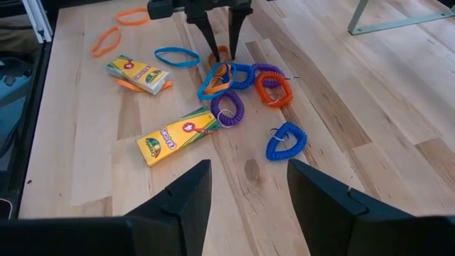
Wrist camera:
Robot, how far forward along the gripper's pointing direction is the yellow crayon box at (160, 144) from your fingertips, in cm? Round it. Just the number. 15
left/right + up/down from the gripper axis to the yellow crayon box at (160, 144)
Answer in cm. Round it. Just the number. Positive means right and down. [-10, +6]
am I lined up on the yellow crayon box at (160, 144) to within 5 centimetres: nope
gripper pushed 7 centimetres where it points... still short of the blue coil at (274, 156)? yep
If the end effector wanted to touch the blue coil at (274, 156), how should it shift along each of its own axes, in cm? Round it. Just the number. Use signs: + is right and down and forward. [+4, +7, +14]
